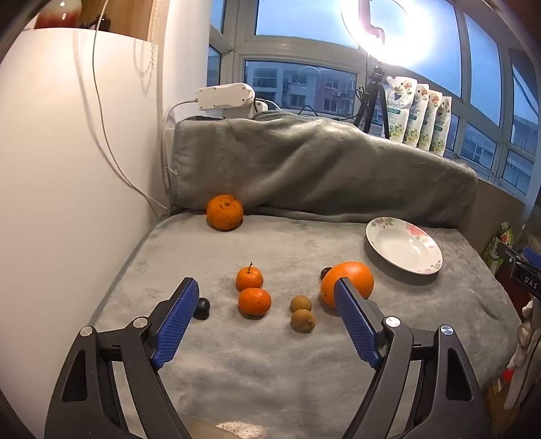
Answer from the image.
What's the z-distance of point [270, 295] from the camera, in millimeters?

The depth is 277 mm.

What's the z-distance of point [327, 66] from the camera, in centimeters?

Roughly 86.2 cm.

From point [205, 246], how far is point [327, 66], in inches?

That's roughly 44.4 in.

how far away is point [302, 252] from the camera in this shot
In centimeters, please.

35.6 cm or so.

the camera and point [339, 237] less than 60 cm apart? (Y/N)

Y

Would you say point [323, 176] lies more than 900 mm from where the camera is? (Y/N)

N

